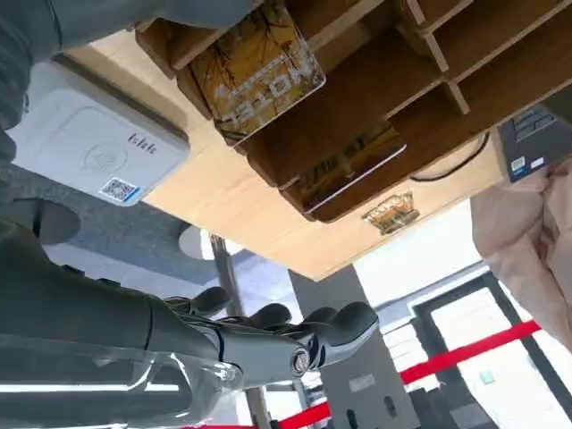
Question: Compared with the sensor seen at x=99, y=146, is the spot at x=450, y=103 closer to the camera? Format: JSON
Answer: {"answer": true}

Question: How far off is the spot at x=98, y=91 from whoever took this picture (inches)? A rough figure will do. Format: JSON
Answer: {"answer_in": 10}

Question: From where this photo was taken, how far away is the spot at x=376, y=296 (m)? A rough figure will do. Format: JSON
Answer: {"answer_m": 2.95}

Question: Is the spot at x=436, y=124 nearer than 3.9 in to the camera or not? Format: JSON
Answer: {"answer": false}

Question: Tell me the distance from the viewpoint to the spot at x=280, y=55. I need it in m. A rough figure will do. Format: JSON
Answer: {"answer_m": 0.18}

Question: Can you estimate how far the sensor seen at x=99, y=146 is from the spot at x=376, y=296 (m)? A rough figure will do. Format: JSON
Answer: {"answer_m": 2.88}

